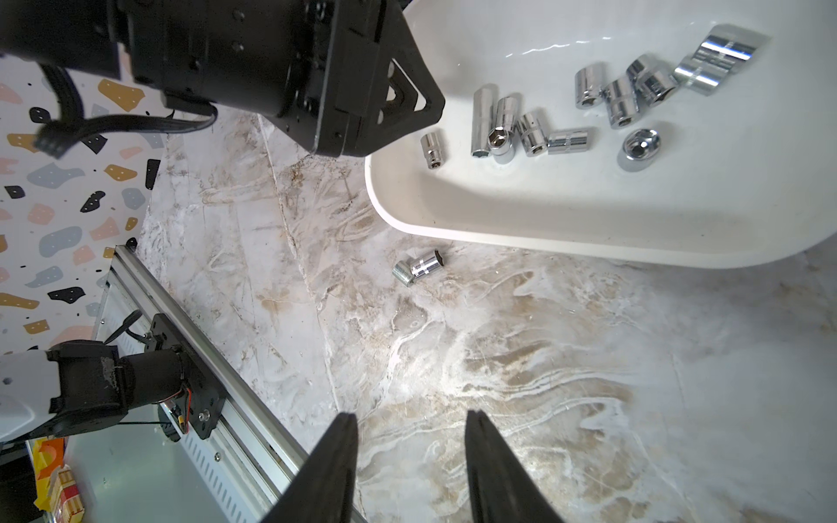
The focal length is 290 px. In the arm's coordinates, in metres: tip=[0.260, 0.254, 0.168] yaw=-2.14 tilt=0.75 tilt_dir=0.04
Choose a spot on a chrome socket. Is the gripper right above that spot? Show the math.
Chrome socket: at (649, 73)
Spot straight below the gripper: (506, 353)
Error right in the image: about 0.098 m
Error up in the image: about 0.173 m
Image right, in the arm's axes = (cos(yaw), sin(yaw)) = (cos(-2.14), sin(-2.14)) = (-0.539, -0.842)
Image up, in the arm's axes = (-sin(yaw), cos(yaw)) = (0.842, -0.539)
Move = error right * image right + error up * image up = 0.098 * (-0.539, -0.842) + 0.173 * (0.842, -0.539) = (0.093, -0.176) m
New position = tip + move = (0.260, 0.254) + (0.093, -0.176) = (0.353, 0.078) m
Length of the move = sqrt(0.093^2 + (-0.176)^2) = 0.199 m
Lined up (within 0.02 m)? 0.199 >= 0.02, so no
